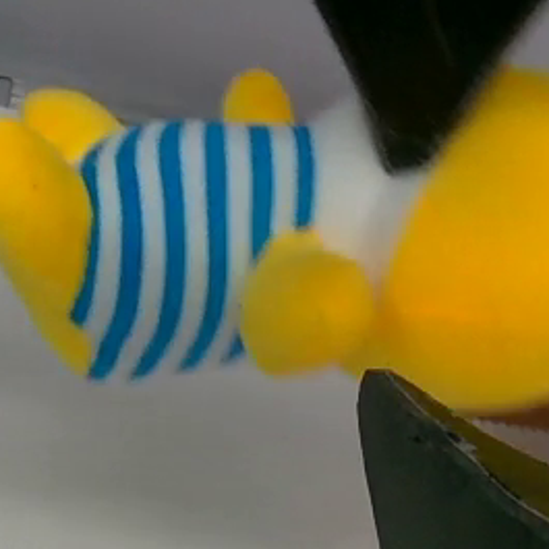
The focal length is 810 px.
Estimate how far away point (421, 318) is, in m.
0.20
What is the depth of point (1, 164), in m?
0.20
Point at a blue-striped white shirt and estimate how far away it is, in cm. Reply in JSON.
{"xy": [193, 197], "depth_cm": 21.3}
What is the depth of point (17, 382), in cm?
45.2
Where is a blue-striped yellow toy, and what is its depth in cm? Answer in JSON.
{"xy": [506, 274], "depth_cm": 19.3}
